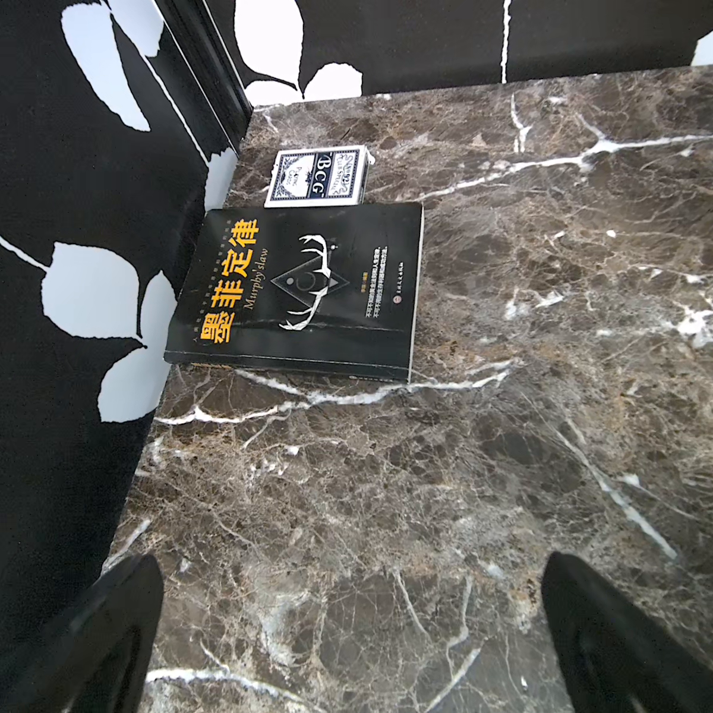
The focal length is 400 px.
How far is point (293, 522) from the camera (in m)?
0.278
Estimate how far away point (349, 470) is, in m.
0.284
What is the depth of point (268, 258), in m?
0.353
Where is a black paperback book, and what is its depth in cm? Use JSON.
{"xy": [301, 283], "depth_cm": 33.6}
